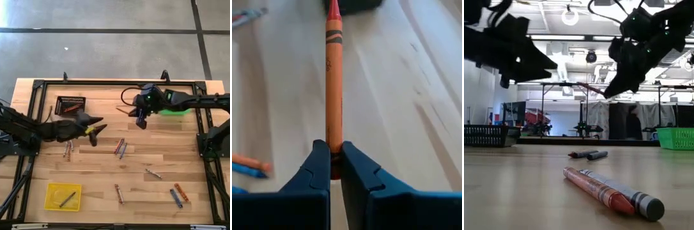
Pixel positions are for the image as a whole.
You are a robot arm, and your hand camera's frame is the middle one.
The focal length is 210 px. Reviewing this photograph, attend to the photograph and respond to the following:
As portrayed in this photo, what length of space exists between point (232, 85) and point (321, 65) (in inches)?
5.19

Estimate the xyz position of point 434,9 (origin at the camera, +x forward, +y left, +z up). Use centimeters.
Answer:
(33.2, -13.1, 16.0)

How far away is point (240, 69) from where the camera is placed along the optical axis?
0.293 m

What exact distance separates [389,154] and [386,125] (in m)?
0.035

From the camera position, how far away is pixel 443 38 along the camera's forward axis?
0.307 meters

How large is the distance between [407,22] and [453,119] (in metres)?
0.162

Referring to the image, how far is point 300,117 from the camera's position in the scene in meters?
0.258

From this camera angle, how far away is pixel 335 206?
0.701 ft

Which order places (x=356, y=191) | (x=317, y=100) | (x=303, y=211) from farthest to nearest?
(x=317, y=100) > (x=356, y=191) > (x=303, y=211)

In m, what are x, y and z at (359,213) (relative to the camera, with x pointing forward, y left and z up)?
(0.069, -0.004, -0.032)

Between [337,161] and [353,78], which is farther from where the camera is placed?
[353,78]

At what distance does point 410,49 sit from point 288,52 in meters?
0.175

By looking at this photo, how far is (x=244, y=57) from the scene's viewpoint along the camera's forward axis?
302 mm

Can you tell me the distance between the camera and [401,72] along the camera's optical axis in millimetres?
283

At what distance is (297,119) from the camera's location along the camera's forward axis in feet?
0.840

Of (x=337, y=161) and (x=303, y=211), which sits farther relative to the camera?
(x=337, y=161)

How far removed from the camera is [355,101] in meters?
0.266

